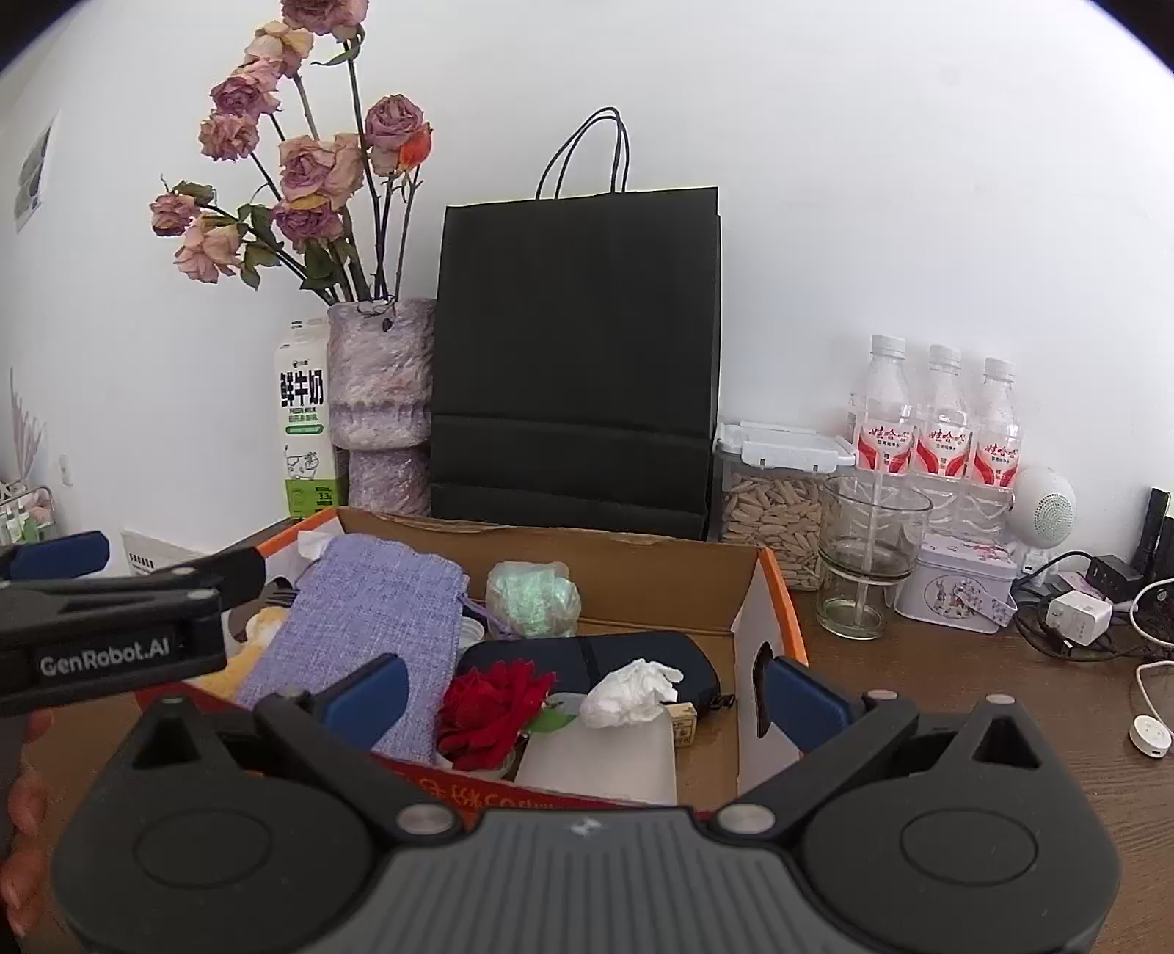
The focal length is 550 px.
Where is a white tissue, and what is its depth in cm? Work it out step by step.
Position in the image: (629, 697)
Edges: (581, 722), (680, 671)
Span in pixels = √((680 - 581)² + (722 - 671)²) = 111 px
Real span ≈ 4.7 cm
Depth = focal length · real span / span in pixels = 550 · 4.7 / 111 = 23.3 cm
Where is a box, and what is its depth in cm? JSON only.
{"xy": [947, 561], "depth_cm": 37.4}
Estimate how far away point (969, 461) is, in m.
0.424
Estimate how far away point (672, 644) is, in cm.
31.5
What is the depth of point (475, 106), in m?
0.473
